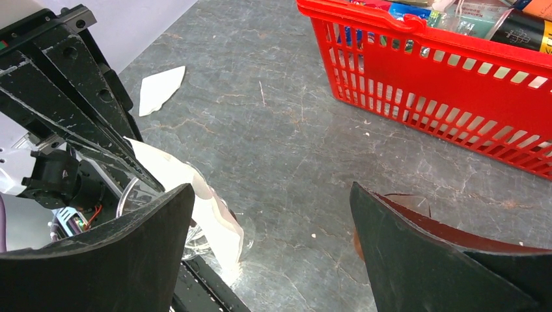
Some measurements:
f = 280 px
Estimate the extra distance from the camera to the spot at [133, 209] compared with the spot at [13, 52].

16.3 cm

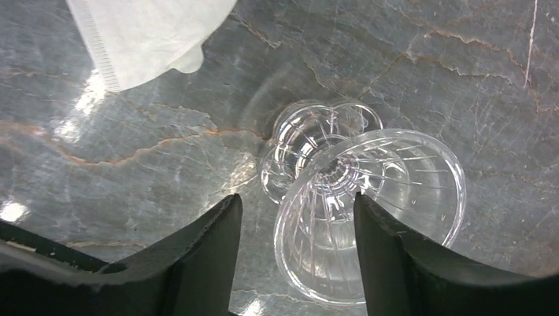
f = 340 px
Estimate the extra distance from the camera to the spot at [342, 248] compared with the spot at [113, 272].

16.4 cm

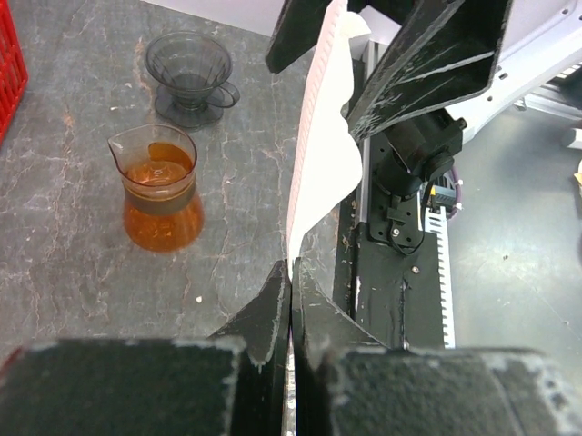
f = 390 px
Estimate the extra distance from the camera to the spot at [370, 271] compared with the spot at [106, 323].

9.0 cm

